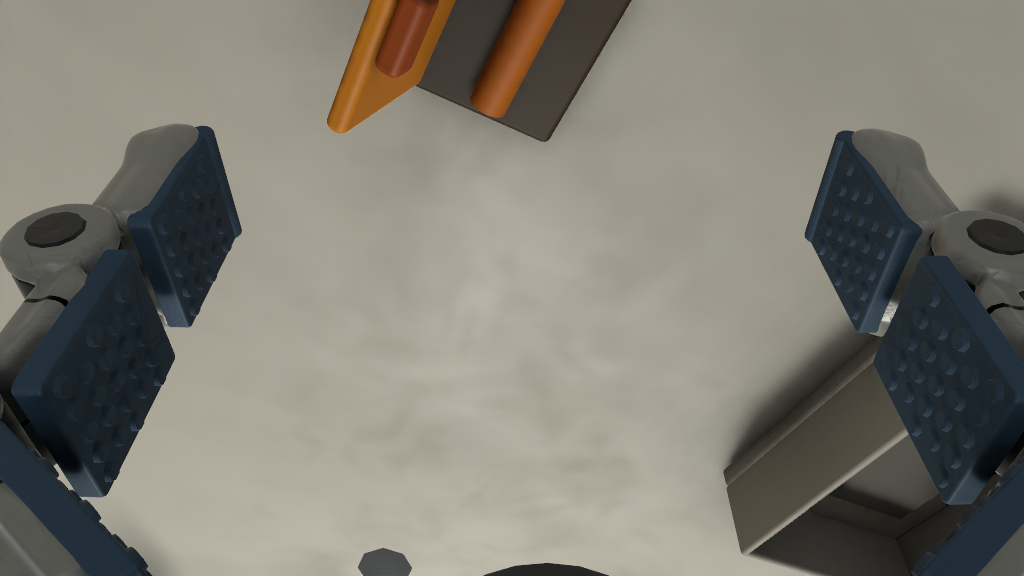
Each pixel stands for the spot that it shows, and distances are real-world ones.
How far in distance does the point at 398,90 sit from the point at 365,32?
0.03 m

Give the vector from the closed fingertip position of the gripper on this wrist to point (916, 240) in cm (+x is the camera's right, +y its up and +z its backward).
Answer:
(5.7, -1.3, 2.7)

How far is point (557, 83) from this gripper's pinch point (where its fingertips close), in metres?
0.07

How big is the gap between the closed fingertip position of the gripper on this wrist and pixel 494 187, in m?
0.09

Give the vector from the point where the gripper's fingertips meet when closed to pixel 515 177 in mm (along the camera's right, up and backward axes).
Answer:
(-1, 12, -82)

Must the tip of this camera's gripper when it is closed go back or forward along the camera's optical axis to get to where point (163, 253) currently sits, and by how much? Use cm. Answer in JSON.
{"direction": "back", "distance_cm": 2.4}

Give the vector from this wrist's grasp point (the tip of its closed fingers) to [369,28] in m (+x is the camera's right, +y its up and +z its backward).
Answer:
(-0.029, 0.030, -0.007)

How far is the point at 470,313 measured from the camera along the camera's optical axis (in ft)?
0.84

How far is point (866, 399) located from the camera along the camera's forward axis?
0.25 meters

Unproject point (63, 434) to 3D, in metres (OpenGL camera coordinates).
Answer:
(-0.054, -0.018, -0.091)

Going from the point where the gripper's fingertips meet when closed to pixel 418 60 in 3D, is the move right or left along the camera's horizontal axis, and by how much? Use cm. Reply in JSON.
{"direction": "left", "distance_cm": 2.4}

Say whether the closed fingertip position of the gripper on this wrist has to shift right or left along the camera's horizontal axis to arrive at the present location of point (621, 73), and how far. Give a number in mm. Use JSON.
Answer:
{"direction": "right", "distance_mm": 26}

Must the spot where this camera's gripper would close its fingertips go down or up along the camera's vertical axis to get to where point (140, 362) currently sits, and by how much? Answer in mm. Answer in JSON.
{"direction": "down", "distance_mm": 30}

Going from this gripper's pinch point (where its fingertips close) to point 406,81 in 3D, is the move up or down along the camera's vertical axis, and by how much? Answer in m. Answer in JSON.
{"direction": "up", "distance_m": 0.029}

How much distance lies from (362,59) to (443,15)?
3.4 centimetres

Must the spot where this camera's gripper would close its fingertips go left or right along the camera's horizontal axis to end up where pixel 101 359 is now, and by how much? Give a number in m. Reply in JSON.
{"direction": "left", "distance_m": 0.055}

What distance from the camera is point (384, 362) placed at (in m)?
0.27

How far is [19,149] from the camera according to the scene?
0.22 metres

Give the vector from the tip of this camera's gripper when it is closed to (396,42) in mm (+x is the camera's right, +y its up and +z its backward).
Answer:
(-24, 27, -7)
